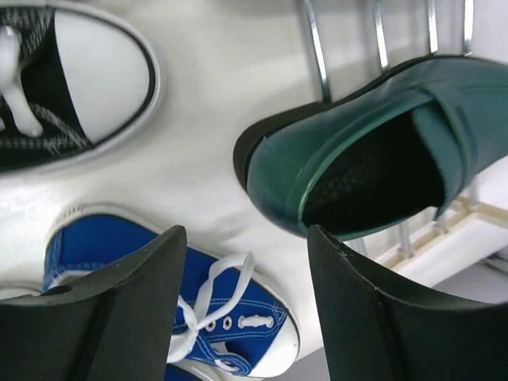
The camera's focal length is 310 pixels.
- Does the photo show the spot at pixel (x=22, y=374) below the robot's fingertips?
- Yes.
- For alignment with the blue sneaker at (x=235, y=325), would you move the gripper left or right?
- Left.
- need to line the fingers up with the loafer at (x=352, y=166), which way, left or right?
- It's right for the loafer at (x=352, y=166).
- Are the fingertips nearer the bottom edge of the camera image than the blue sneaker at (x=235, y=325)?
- No.
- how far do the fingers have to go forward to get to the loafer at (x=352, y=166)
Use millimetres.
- Approximately 94 millimetres.
